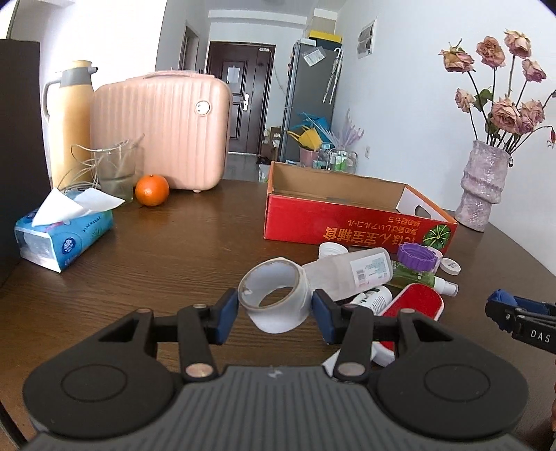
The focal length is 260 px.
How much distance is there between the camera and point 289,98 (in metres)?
2.774

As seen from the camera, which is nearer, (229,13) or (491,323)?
(491,323)

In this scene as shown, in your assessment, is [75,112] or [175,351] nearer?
[175,351]

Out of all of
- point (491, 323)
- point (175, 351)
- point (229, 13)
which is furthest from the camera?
point (229, 13)

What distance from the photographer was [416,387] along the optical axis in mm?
48

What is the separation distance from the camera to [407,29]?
3.720 ft

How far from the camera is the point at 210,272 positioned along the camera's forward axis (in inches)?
11.71

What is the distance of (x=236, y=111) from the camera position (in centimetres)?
433.1

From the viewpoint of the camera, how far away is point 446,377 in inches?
1.88

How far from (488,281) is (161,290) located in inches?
20.09

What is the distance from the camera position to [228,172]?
138.50 inches

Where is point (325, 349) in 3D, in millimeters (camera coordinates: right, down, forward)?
(44, 108, 216)

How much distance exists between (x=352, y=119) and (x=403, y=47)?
1008 mm

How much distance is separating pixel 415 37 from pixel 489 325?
1.637 meters

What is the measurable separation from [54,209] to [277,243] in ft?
1.008

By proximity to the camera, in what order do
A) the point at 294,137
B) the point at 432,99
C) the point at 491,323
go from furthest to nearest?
the point at 294,137 > the point at 432,99 > the point at 491,323

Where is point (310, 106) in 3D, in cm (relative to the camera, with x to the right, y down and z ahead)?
(39.7, -147.7, 280.7)

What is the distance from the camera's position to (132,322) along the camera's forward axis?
0.084m

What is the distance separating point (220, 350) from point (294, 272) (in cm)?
10.6

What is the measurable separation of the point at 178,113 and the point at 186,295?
0.348 metres

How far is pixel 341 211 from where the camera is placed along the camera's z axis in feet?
1.173

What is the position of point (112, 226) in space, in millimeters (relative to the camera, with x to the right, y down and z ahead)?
(-263, -8, 358)
